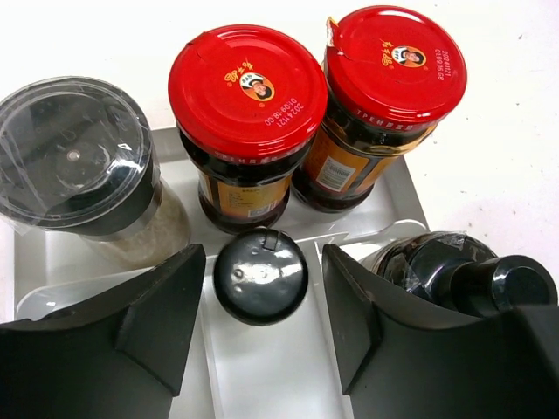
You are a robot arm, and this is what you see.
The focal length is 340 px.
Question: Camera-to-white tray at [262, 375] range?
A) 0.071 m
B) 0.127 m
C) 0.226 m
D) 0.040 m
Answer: C)

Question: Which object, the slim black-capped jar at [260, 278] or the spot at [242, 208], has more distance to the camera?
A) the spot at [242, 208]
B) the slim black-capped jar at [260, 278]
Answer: A)

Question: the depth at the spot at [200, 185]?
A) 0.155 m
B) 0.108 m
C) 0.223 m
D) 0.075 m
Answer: C)

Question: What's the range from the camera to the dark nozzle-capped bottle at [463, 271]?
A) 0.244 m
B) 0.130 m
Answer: B)

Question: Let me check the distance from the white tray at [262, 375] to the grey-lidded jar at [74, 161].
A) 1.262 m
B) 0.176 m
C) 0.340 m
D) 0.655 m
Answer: B)

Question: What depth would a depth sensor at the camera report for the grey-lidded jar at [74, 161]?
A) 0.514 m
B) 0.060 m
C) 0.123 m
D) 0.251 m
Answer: C)

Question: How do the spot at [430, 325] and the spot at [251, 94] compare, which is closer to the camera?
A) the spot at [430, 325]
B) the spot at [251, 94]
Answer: A)

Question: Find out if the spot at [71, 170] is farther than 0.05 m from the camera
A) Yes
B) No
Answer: A)

